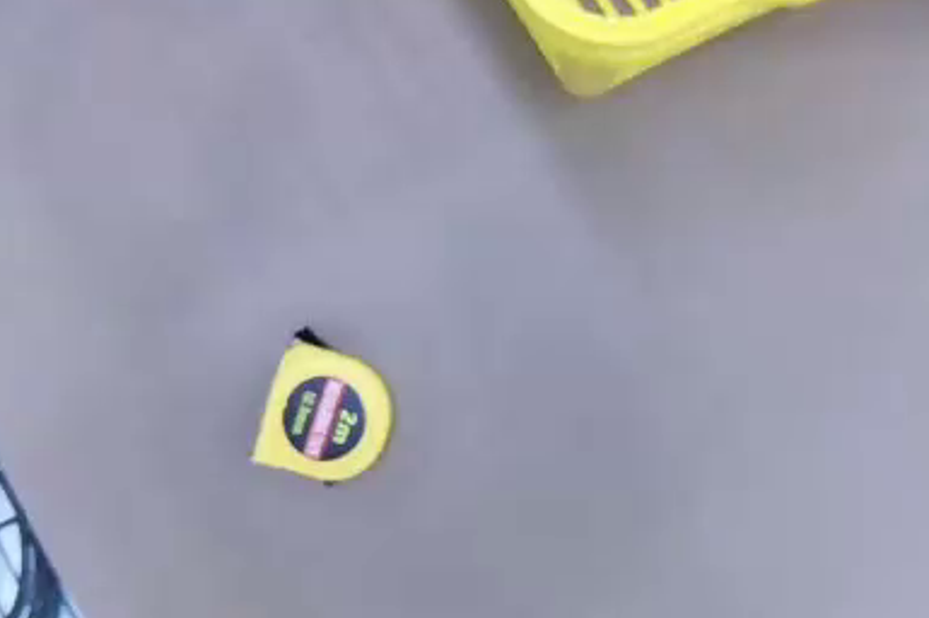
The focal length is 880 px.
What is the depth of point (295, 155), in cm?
40.4
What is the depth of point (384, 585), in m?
0.42
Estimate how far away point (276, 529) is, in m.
0.42
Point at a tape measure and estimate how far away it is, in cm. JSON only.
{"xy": [326, 423], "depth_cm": 39.4}
